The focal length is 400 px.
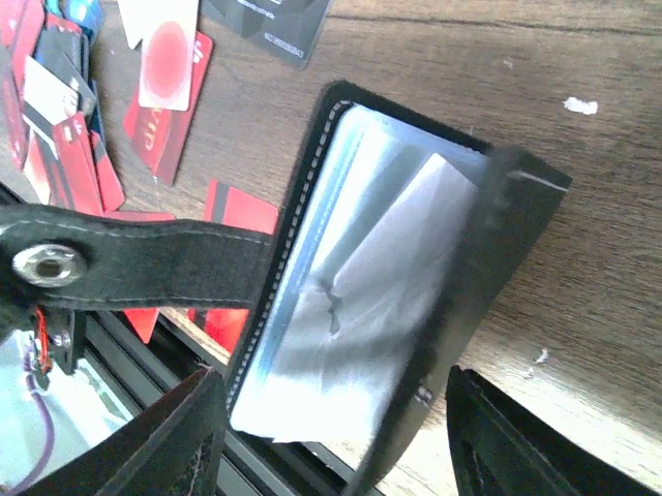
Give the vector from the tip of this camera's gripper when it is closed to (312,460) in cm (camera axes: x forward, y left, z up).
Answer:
(9.2, 0.9, -6.5)

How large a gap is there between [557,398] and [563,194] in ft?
0.201

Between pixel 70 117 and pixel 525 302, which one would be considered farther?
pixel 70 117

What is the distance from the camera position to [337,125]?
3.19 inches

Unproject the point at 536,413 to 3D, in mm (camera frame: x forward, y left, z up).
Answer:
(125, -65, -52)

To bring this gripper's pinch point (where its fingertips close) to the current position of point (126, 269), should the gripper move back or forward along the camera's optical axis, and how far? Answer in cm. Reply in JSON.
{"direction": "back", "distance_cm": 1.8}

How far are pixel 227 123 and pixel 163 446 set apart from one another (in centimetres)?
17.1

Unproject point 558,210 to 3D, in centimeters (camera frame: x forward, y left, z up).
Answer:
(11.7, -6.7, 1.1)

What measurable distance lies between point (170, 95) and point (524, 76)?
0.191m

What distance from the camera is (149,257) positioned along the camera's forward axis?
0.259 feet

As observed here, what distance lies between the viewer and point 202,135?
0.218m

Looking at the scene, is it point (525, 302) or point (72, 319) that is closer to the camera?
point (525, 302)

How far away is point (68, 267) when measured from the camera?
7.0 centimetres

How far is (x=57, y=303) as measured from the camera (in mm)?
75

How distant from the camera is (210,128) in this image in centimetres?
21.4

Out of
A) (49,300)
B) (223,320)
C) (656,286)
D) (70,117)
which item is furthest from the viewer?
(70,117)

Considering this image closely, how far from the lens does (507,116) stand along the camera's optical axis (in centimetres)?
12.4

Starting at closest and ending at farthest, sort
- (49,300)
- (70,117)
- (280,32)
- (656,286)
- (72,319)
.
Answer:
(49,300), (656,286), (280,32), (70,117), (72,319)

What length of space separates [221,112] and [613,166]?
0.172 metres

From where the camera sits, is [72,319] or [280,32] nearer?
[280,32]

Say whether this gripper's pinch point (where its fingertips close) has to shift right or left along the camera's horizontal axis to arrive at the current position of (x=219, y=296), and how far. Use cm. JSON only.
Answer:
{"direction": "left", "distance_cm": 2.7}

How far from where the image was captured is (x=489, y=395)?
0.078m

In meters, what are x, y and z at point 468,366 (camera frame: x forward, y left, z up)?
(0.137, -0.048, -0.041)

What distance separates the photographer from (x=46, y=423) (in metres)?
0.395

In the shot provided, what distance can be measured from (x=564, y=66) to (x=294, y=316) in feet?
0.338

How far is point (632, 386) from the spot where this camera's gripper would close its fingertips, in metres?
0.083

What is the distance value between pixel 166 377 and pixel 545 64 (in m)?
0.258
